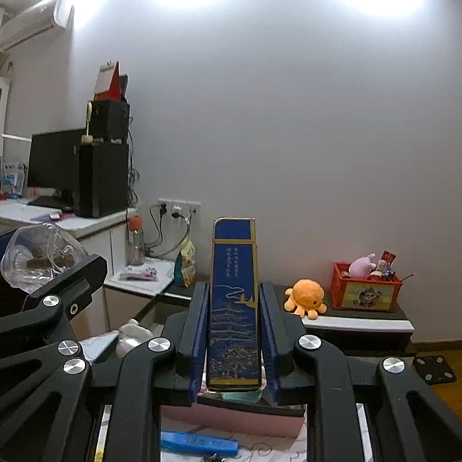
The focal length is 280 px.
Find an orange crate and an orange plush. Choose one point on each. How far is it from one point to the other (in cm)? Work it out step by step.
Orange crate: at (351, 294), depth ~ 116.7 cm
Orange plush: at (306, 294), depth ~ 112.4 cm
Offset across the image ~ 23.5 cm
Depth offset = 116.7 - 112.4 = 4.3 cm
Distance = sqrt(offset across the image**2 + depth offset**2) = sqrt(23.5**2 + 4.3**2) = 23.9 cm
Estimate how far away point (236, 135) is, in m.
1.350
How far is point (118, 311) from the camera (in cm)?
122.4
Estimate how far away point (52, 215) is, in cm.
115.9
